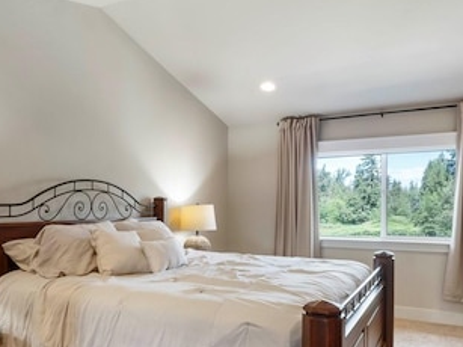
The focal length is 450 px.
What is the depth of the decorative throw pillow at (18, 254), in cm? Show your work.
Endpoints: (2, 248), (38, 248)
Physical size ≈ 23.5 cm
Size in pixels = 38 − 2 = 36 px
Depth = focal length × physical size / size in pixels = 450 × 23.5 / 36 = 293.8 cm
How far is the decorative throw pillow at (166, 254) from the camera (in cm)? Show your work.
Endpoints: (146, 257), (185, 250)
Physical size ≈ 28.4 cm
Size in pixels = √((185 − 146)² + (257 − 250)²) = 40 px
Depth = focal length × physical size / size in pixels = 450 × 28.4 / 40 = 319.5 cm
